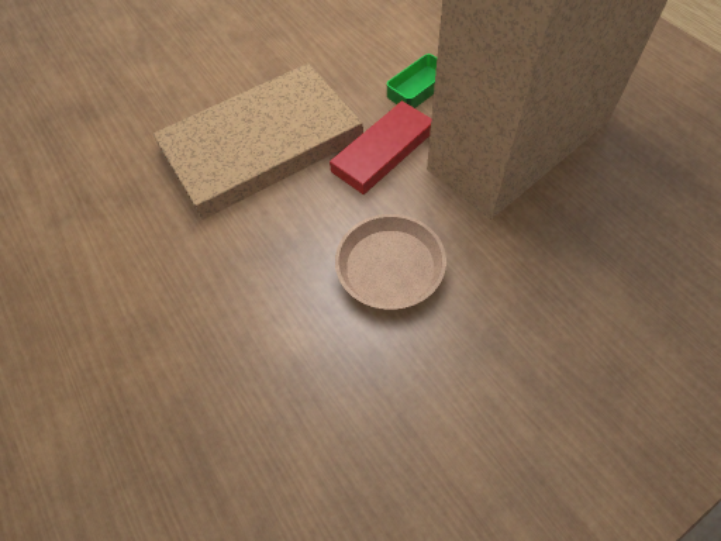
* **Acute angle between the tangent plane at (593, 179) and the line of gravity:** 90 degrees
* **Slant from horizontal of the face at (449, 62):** 90 degrees
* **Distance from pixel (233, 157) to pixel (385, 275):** 196 millimetres
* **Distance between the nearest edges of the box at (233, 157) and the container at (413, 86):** 55 millimetres
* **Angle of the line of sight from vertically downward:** 30 degrees
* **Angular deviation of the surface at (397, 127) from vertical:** 90 degrees
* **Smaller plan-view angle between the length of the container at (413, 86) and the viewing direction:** 51 degrees
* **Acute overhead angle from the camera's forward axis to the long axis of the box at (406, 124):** 47 degrees
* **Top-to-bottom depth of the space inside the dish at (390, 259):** 14 millimetres
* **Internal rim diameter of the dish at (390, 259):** 91 millimetres
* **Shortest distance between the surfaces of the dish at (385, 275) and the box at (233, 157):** 98 millimetres
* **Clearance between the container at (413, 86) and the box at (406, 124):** 5 millimetres
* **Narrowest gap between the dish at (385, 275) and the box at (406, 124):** 38 millimetres
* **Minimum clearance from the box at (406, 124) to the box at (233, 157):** 6 millimetres
